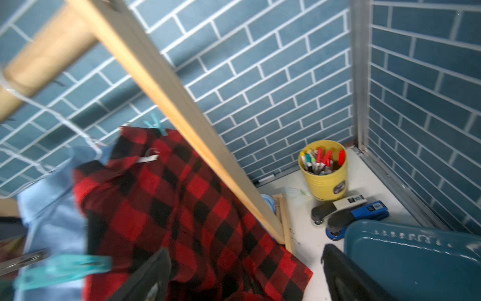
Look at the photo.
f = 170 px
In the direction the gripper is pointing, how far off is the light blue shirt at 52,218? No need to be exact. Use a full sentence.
Measured along the approach axis, the fingertips are short of the light blue shirt at 52,218 by 12 centimeters.
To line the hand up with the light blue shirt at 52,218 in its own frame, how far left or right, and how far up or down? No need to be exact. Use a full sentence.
To line the gripper up with the light blue shirt at 52,218 in its own frame, it should move 29 centimeters to the left and 10 centimeters down.
